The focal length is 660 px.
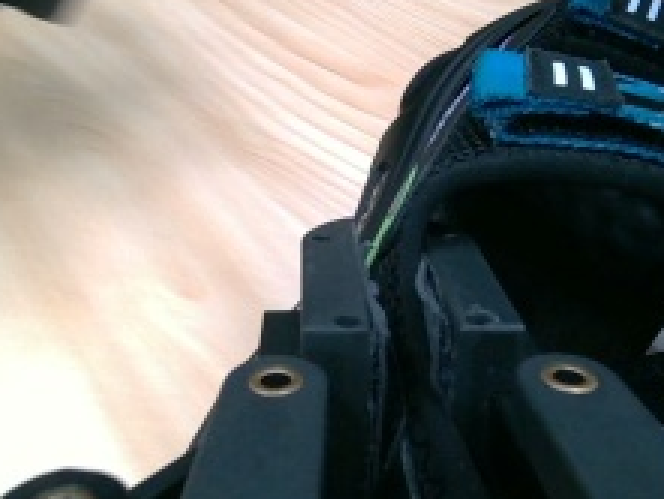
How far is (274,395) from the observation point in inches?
2.64

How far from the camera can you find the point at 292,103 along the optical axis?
0.292 m

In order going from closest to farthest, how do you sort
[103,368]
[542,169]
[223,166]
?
[542,169] → [103,368] → [223,166]

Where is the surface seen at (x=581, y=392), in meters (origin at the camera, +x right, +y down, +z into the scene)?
(0.025, 0.014, 0.066)

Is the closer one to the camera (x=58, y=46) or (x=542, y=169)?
(x=542, y=169)

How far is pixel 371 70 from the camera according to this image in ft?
1.003

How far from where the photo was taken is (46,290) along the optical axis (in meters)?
0.228

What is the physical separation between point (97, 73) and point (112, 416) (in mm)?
194

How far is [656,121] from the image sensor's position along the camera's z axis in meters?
0.092

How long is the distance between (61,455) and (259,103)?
0.170 m

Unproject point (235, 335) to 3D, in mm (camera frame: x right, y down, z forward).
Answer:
(-31, 27, 210)

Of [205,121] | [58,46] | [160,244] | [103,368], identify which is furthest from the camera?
[58,46]

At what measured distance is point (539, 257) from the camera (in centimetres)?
13.3

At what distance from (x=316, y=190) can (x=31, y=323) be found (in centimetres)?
11.1

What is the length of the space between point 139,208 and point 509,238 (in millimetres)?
164

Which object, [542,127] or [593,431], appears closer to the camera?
[593,431]

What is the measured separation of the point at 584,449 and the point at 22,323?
0.669 ft

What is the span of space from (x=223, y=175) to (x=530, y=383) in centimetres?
20.9

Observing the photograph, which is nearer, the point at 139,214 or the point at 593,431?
the point at 593,431

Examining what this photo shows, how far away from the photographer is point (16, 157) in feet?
0.917

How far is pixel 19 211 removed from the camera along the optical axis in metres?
0.256

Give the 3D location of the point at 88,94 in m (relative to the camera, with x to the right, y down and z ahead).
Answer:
(-0.117, -0.074, 0.309)

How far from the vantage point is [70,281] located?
0.230 metres
